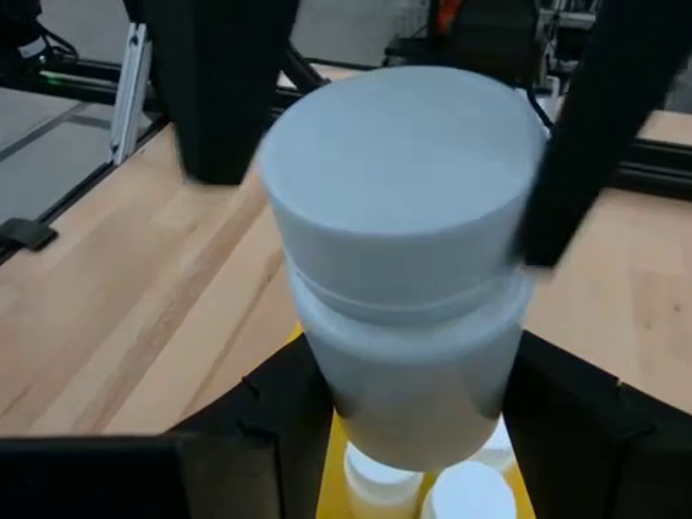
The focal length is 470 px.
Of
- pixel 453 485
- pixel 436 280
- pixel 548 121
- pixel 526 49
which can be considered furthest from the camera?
pixel 548 121

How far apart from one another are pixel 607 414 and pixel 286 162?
0.06 m

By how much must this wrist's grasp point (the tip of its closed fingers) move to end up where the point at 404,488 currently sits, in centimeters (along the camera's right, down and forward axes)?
(1.1, 8.2, 9.7)

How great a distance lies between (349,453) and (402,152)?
182 millimetres

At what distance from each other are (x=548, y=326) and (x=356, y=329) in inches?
12.38

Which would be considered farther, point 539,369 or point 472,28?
point 472,28

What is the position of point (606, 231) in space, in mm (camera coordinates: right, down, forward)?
(234, -25, 410)

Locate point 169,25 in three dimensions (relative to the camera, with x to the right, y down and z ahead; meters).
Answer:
(-0.027, -0.036, 0.072)

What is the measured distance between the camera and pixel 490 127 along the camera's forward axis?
2.48 inches

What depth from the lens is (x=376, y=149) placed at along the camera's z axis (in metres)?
0.06

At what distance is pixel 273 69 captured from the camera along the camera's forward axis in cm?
8.6

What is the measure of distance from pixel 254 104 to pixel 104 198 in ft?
1.47

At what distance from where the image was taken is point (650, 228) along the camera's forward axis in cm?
40.8

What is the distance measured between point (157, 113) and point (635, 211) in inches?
20.93

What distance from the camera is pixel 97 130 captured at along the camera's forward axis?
219.8 cm

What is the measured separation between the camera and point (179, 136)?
3.07 inches

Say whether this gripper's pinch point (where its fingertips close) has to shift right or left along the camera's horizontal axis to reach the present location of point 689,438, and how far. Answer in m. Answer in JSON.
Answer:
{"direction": "right", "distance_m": 0.027}

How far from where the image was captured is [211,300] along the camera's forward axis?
37.3 cm

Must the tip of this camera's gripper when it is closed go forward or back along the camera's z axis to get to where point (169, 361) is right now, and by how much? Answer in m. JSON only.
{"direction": "forward", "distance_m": 0.226}

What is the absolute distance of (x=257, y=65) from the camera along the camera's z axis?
8.2cm

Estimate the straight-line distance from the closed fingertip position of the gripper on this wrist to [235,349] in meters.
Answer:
0.25

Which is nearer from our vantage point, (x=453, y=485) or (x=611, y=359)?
(x=453, y=485)

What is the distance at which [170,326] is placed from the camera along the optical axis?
0.36 metres

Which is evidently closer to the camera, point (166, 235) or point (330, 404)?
point (330, 404)

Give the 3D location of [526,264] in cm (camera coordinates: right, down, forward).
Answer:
(2.3, 0.1, 5.9)

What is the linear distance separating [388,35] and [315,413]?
9.533ft

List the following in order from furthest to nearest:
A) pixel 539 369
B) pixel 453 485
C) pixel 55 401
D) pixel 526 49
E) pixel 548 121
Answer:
pixel 548 121 > pixel 526 49 > pixel 55 401 > pixel 453 485 > pixel 539 369
